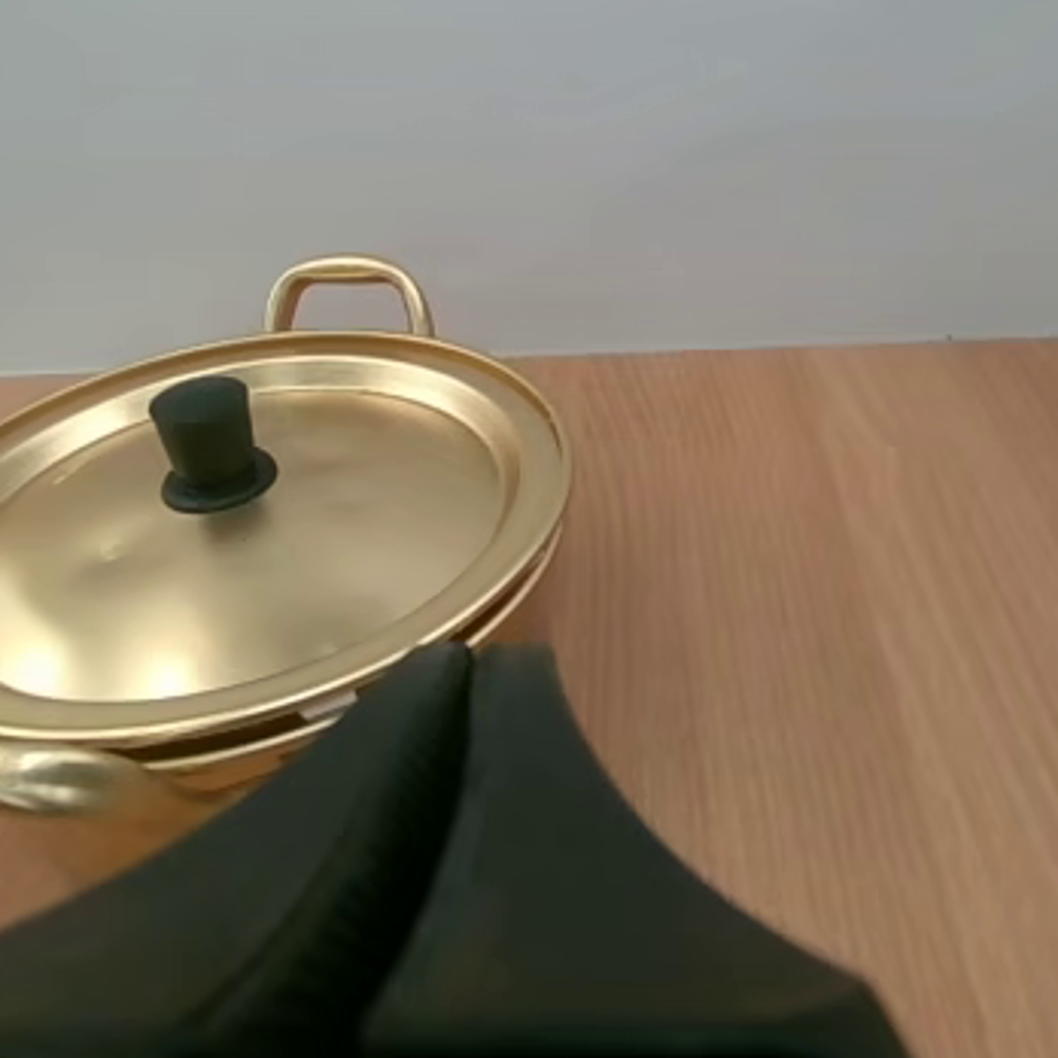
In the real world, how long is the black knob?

Around 30 mm

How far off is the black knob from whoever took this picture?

Around 272 mm

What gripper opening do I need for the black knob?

Around 20 mm

